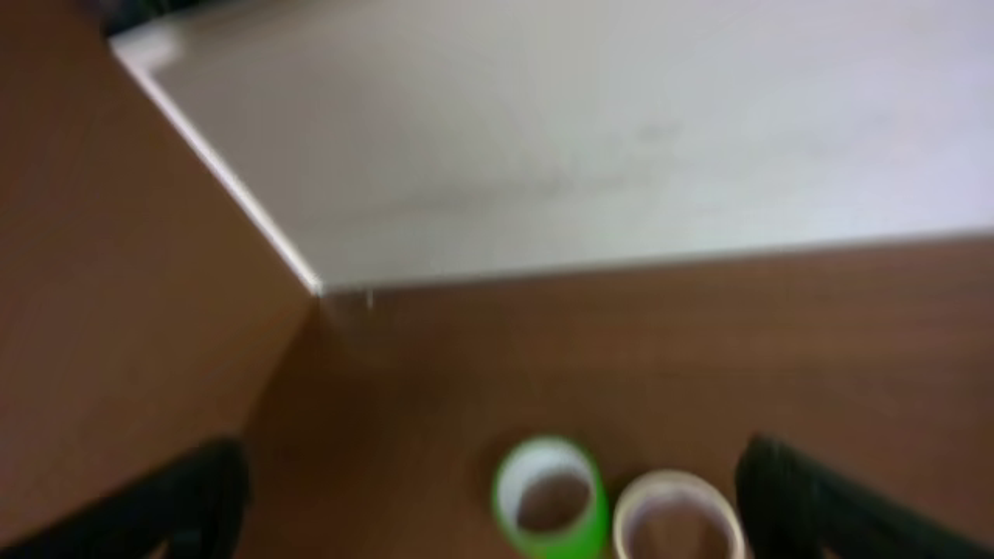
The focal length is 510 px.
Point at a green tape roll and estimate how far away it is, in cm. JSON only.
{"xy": [544, 458], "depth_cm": 44.4}
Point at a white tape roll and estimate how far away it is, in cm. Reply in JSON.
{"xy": [668, 488], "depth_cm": 40.5}
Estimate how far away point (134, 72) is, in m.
0.58
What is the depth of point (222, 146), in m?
0.64
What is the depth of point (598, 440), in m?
0.47
